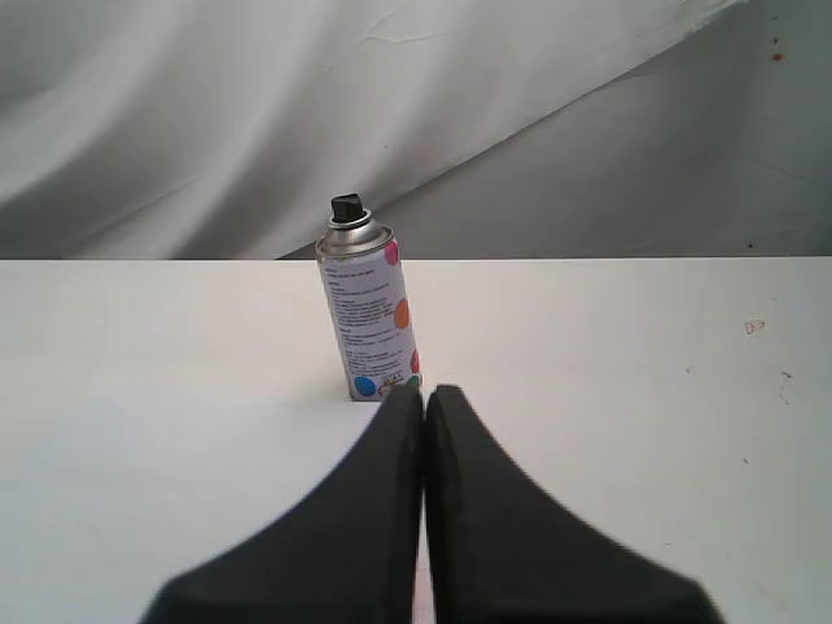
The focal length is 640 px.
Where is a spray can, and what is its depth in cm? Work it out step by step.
Pixel: (367, 319)
Edge pixels: (327, 304), (404, 290)
Span in pixels = sqrt((404 - 327)^2 + (304 - 290)^2) = 78 px
Actual span: about 5.8 cm
Depth = focal length * actual span / span in pixels = 640 * 5.8 / 78 = 47.6 cm
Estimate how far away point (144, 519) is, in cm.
42.8
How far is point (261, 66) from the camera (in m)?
0.965
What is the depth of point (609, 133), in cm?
87.1
